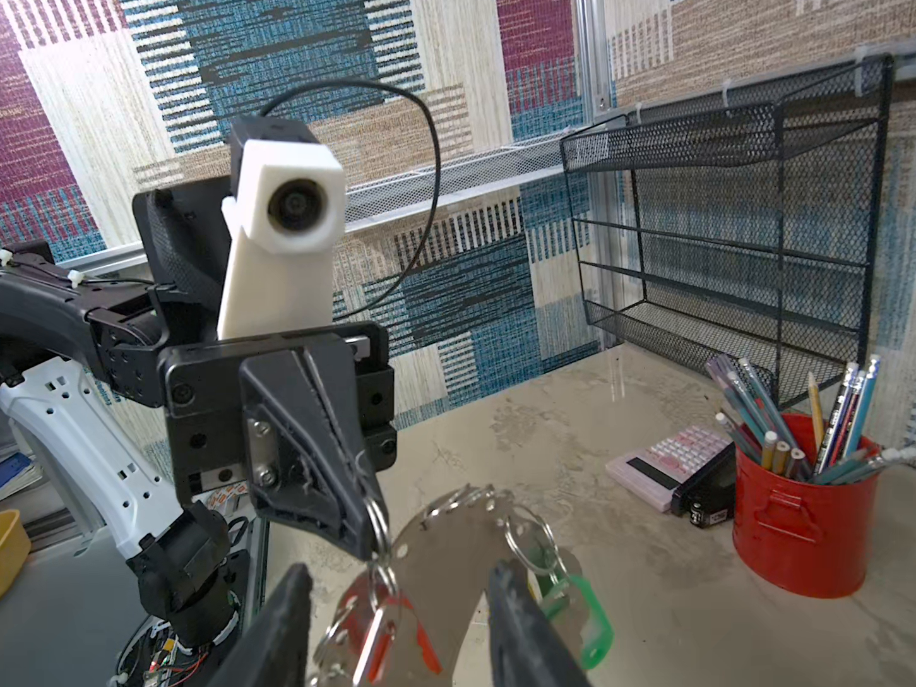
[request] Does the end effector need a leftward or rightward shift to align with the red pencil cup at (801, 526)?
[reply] Hmm, right.
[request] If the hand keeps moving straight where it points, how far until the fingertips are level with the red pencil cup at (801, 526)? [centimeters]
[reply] 18.0 centimeters or so.
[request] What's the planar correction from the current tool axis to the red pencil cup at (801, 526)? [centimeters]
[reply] Move 33.0 centimeters to the right and 19.9 centimeters down.
